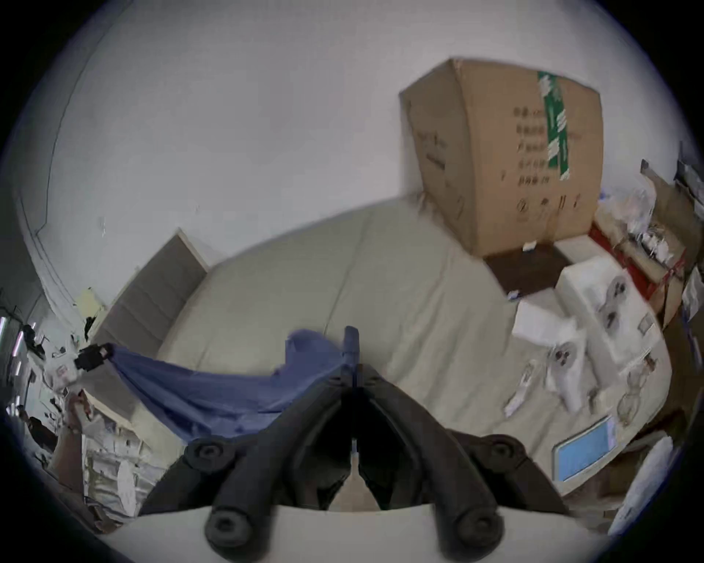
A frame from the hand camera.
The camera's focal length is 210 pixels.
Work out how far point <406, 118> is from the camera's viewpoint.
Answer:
73.4 cm.
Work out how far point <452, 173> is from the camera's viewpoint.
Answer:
49.8 cm.
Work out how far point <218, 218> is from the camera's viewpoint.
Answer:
107.3 cm.
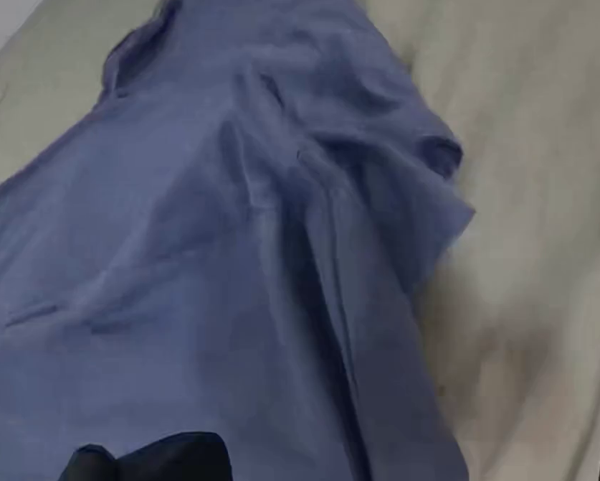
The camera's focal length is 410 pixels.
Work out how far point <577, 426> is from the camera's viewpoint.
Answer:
11.2 cm.
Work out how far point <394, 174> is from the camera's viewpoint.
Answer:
17.0 cm.
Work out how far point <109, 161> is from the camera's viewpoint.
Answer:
30.4 cm.
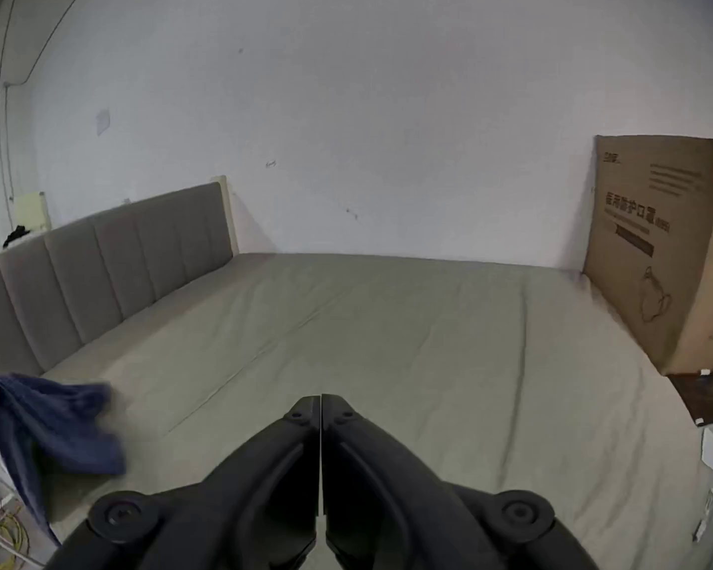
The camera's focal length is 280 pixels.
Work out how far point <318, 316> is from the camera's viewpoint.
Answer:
69.6 cm.
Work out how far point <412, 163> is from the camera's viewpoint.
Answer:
92.5 cm.
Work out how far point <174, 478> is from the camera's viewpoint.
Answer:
28.1 cm.
